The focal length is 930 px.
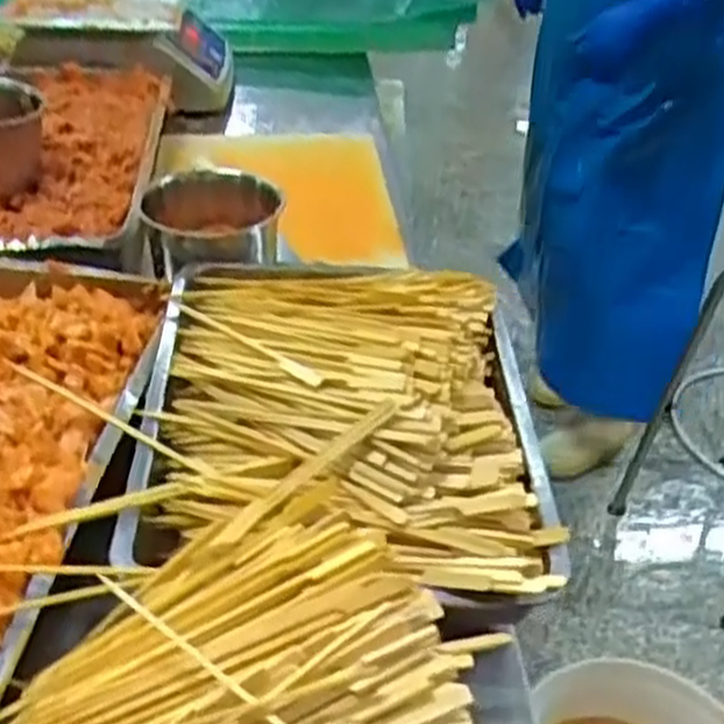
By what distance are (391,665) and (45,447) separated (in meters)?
0.314

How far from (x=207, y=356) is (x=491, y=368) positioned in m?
0.231

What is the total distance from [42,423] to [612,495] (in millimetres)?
1527

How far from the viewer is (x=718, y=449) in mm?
2060

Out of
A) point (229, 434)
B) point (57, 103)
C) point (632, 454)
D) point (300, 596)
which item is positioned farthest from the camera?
point (632, 454)

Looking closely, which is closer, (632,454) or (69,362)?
(69,362)

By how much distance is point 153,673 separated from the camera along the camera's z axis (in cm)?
48.4

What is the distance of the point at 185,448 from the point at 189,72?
910 mm

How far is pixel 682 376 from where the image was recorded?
5.525 ft

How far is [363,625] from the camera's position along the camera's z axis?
481mm

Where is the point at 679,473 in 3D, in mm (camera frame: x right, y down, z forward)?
(686, 241, 2002)

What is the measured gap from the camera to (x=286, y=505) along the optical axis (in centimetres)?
60.4

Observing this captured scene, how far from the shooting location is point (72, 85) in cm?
139.8

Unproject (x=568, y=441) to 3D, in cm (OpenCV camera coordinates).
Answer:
(43.3, 16.7, 194.2)

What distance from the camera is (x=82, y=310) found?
0.810 m

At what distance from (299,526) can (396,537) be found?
0.061 metres

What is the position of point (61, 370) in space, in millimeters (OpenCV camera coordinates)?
(-241, 7, 748)

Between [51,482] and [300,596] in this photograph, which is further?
[51,482]

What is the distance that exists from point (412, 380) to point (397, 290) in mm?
151

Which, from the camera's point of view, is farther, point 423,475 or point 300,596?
point 423,475

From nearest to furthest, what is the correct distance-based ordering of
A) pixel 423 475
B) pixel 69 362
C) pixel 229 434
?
pixel 423 475
pixel 229 434
pixel 69 362

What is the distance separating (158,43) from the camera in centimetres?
140.7

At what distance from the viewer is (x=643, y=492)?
1988 mm
